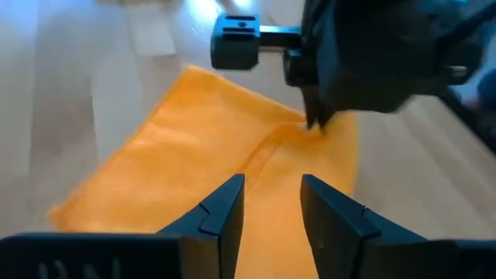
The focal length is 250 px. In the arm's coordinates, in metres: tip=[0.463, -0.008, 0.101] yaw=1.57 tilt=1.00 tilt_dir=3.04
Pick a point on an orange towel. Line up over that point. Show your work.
Orange towel: pixel (218, 132)
Where the gripper would land: (242, 247)
Error right in the picture ≈ -0.027 m
Error up in the picture ≈ 0.108 m
Picture right, in the arm's axes = (cos(yaw), sin(yaw)) = (cos(1.57), sin(1.57)) = (0.001, 1.000)
Picture up, in the arm's axes = (-sin(yaw), cos(yaw)) = (-1.000, 0.001)
Move = error right × picture right + error up × picture up = -0.027 × (0.001, 1.000) + 0.108 × (-1.000, 0.001) = (-0.108, -0.027) m
Goal = tip + move = (0.463, -0.008) + (-0.108, -0.027) = (0.355, -0.035) m
Distance to move = √((-0.108)² + (-0.027)²) = 0.111 m
Lined up already (within 0.02 m)? 0.111 ≥ 0.02, so no
